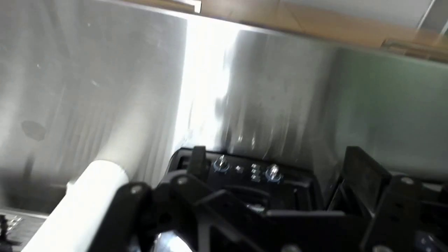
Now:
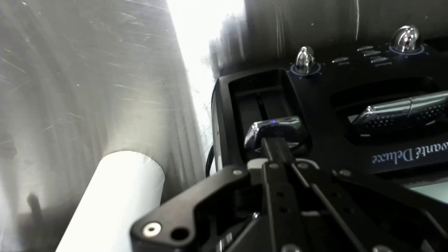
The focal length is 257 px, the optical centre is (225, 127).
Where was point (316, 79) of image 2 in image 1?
[221, 175]
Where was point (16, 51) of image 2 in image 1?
[74, 94]
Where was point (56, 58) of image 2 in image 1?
[94, 105]
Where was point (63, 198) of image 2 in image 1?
[57, 173]
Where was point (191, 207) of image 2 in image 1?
on the gripper
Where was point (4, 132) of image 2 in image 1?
[42, 125]
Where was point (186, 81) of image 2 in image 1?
[161, 141]
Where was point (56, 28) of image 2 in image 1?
[102, 93]
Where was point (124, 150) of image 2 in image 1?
[110, 161]
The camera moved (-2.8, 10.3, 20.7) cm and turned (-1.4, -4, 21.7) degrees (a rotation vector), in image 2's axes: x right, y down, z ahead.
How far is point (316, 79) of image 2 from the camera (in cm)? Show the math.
Match in image 1: (221, 175)
Lens distortion: small
Corrected for the turn = (221, 175) rotated by (1.4, 4, -21.7) degrees = (255, 164)
Shift in y = 164 - 79 = 85 px
Pixels from centre = 164 - 127 = 37 px
Depth = (focal length * move down - pixels from centre * move ahead) / shift = (257 * 10.3 - 37 * 20.7) / 85 = (2647.1 - 765.9) / 85 = 1881.2 / 85 = 22.1 cm
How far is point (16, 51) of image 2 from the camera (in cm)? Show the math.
Match in image 1: (74, 94)
Lens distortion: small
Corrected for the turn = (74, 94) rotated by (1.4, 4, -21.7) degrees = (94, 142)
Shift in y = 142 - 51 = 91 px
Pixels from centre = 142 - 127 = 15 px
Depth = (focal length * move down - pixels from centre * move ahead) / shift = (257 * 10.3 - 15 * 20.7) / 91 = (2647.1 - 310.5) / 91 = 2336.6 / 91 = 25.7 cm
